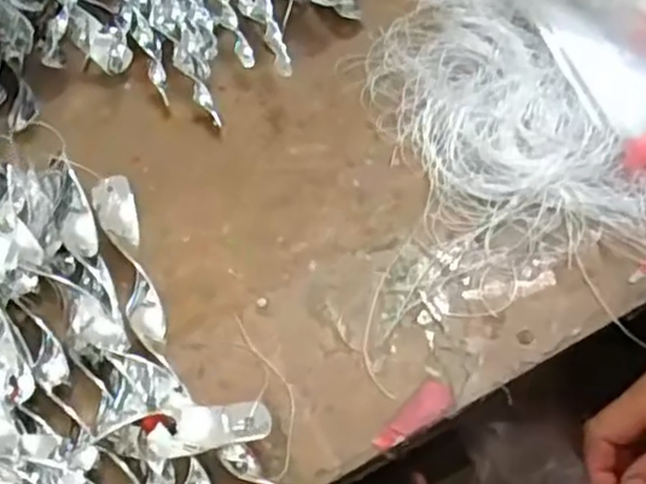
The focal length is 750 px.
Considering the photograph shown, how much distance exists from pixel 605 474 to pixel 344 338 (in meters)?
0.163

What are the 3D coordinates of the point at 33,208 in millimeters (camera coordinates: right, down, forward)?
(-188, -22, 479)

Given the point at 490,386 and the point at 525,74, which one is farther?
the point at 525,74

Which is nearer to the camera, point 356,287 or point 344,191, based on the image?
point 356,287

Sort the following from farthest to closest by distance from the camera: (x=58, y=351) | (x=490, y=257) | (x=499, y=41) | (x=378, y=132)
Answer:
(x=499, y=41)
(x=378, y=132)
(x=490, y=257)
(x=58, y=351)

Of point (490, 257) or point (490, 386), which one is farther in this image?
point (490, 257)

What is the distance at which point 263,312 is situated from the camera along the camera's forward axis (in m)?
0.437

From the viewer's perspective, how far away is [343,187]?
0.493 meters

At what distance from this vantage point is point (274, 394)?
406mm

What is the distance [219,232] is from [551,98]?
249 mm

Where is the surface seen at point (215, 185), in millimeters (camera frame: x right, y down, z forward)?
(-71, -37, 489)

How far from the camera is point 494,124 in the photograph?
1.686ft

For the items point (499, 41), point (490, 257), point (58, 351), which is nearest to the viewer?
point (58, 351)

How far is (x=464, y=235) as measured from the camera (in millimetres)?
465

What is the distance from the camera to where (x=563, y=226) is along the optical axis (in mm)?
467

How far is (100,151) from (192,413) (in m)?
0.210

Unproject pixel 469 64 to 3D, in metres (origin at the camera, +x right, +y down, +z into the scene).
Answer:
(0.107, -0.131, 0.552)

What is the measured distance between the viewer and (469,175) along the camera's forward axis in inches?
19.16

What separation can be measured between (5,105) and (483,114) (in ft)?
1.123

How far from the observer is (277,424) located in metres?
0.396

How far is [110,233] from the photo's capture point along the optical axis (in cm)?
44.2

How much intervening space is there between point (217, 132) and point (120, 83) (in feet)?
0.306

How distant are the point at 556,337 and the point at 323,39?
28.8cm
